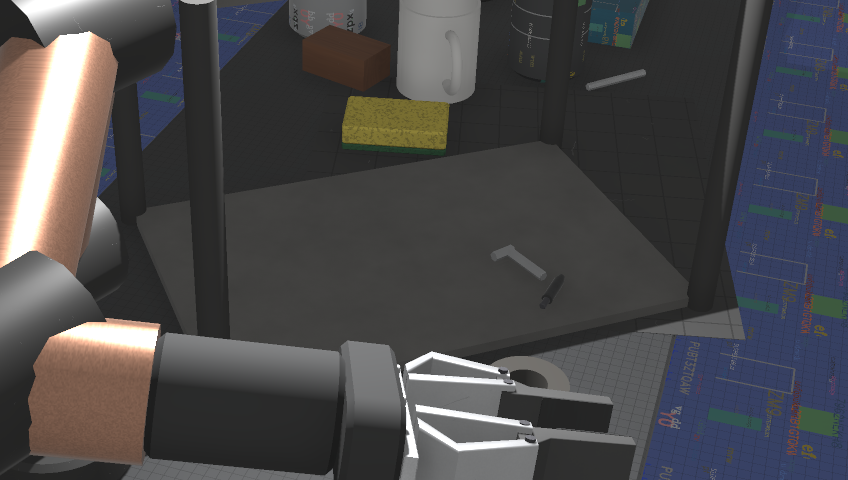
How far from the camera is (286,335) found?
1.043 meters

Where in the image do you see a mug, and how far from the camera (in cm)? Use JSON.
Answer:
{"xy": [438, 49], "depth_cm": 134.8}

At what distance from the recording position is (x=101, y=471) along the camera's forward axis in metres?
0.898

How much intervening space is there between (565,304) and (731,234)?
5.248 ft

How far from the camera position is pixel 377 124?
4.232 feet

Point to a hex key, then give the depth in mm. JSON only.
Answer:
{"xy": [519, 261], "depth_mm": 1131}

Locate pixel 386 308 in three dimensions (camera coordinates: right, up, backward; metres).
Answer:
(-0.029, -0.053, -1.077)

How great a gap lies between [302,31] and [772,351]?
1.175 meters

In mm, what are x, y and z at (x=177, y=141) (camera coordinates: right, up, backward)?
(-231, 92, -1297)

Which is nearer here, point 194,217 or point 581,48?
point 194,217

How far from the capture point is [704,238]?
1072 millimetres

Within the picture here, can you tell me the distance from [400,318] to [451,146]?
0.290 m

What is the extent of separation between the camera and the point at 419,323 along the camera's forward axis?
1063 millimetres

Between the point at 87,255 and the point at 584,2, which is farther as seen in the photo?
the point at 584,2

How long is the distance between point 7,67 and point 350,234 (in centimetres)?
51.8

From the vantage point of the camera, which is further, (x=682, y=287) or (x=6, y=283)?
(x=682, y=287)

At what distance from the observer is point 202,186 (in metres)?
0.864

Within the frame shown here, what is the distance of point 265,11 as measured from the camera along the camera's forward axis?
336.2 cm

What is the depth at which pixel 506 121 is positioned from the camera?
4.454 ft
